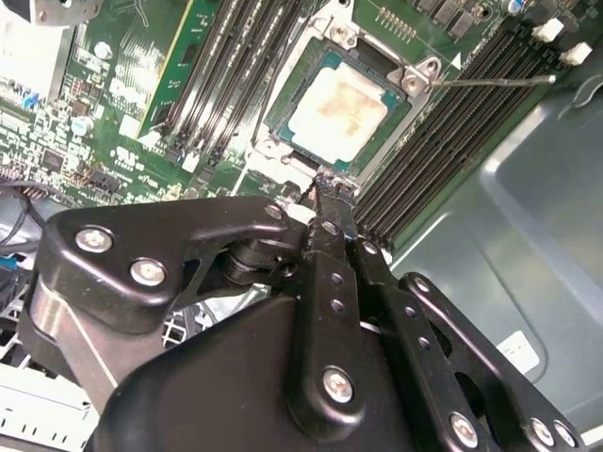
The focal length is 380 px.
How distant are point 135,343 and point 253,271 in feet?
0.155

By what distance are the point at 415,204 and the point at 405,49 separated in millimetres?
92

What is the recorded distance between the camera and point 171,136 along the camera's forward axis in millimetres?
206

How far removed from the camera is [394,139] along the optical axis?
21.4cm

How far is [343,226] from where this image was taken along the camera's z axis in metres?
0.139

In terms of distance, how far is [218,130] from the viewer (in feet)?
0.694

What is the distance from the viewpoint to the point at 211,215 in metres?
0.098

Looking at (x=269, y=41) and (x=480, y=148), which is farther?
(x=480, y=148)

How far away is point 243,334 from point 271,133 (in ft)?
0.516

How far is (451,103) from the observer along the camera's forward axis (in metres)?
0.202

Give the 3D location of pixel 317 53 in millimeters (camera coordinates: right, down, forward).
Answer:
(9, -87, 189)

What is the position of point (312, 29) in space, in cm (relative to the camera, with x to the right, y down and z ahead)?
(0.6, -9.6, 18.3)

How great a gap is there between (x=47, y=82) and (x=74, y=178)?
6.1 centimetres

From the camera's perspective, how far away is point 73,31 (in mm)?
186

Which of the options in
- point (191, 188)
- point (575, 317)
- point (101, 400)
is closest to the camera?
point (101, 400)

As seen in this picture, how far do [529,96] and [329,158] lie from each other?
0.372 ft

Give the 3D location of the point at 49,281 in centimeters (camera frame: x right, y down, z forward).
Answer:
(-4.5, 1.0, 6.6)

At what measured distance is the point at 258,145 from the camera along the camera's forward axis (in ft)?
0.696

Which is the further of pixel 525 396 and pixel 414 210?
pixel 414 210

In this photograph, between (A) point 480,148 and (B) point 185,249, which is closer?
(B) point 185,249

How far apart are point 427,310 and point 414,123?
13.2 cm

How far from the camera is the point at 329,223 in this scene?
0.128 metres

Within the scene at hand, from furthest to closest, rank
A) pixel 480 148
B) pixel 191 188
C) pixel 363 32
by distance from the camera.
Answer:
1. pixel 191 188
2. pixel 480 148
3. pixel 363 32
